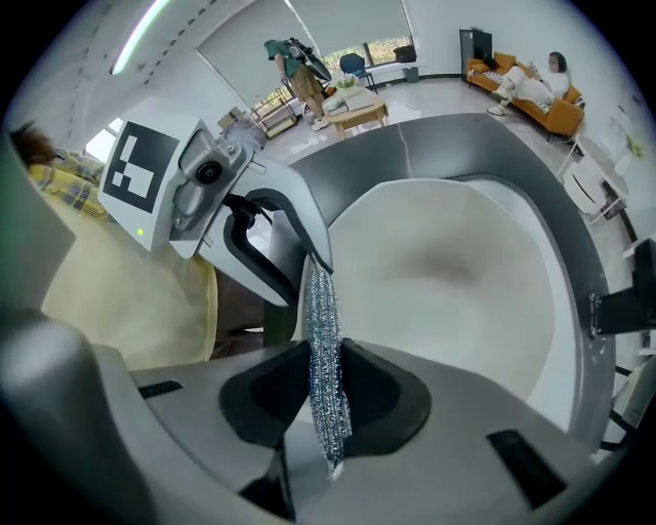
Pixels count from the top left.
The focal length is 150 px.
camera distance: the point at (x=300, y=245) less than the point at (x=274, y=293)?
No.
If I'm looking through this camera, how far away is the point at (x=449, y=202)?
156 millimetres.
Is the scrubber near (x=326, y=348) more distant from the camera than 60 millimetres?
Yes.
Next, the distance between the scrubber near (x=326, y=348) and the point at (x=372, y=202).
156 millimetres.
